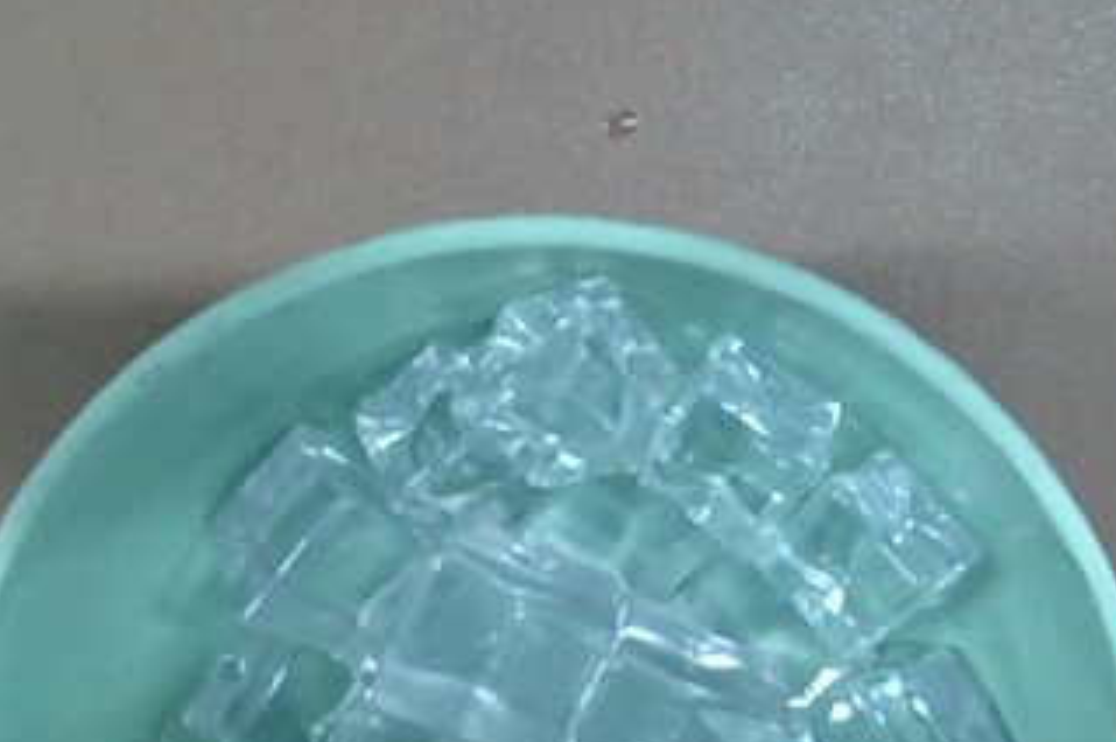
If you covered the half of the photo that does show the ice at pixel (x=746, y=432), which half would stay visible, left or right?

left

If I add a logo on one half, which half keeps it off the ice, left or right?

left

